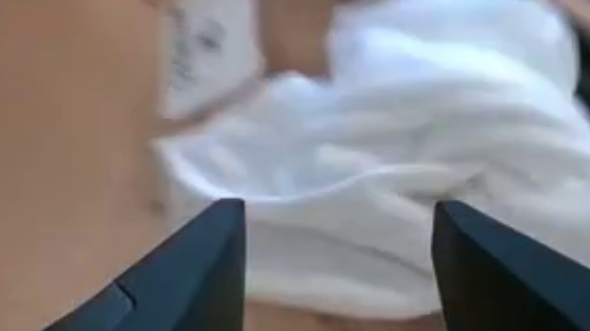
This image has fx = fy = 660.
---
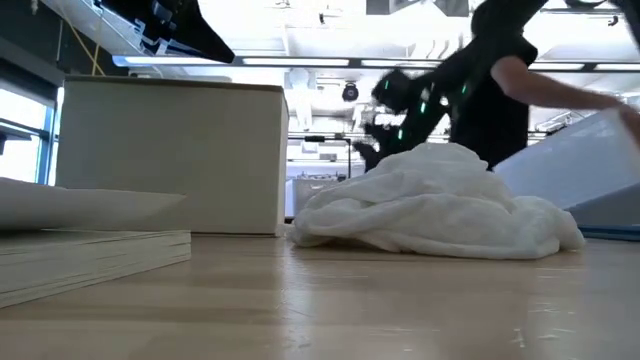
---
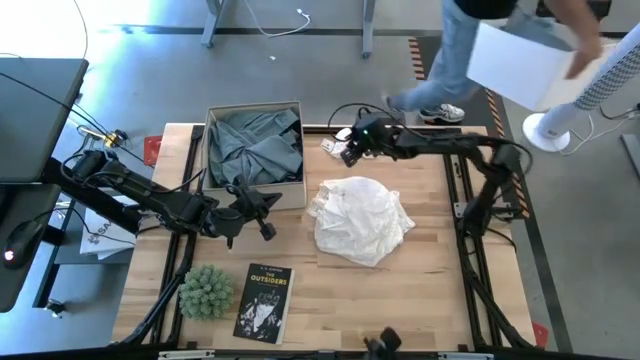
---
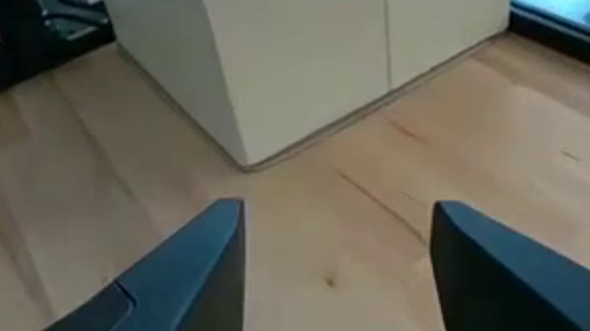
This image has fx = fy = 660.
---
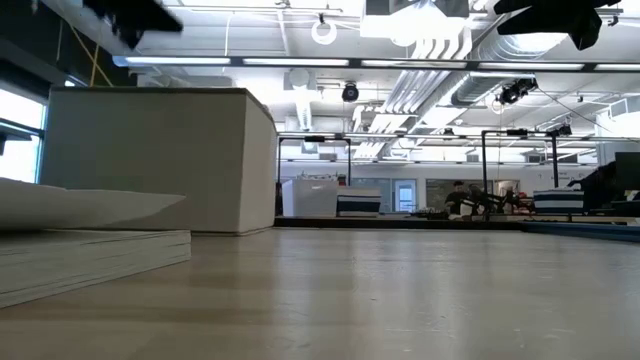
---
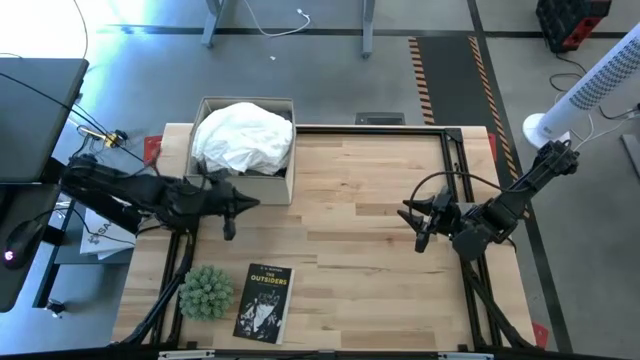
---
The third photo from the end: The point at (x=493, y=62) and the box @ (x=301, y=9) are 22.5 centimetres apart.
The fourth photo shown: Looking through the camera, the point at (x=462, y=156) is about 49.5 centimetres away.
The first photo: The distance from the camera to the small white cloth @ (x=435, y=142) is 17.6 centimetres.
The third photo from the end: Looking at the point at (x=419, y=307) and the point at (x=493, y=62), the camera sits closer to the point at (x=419, y=307).
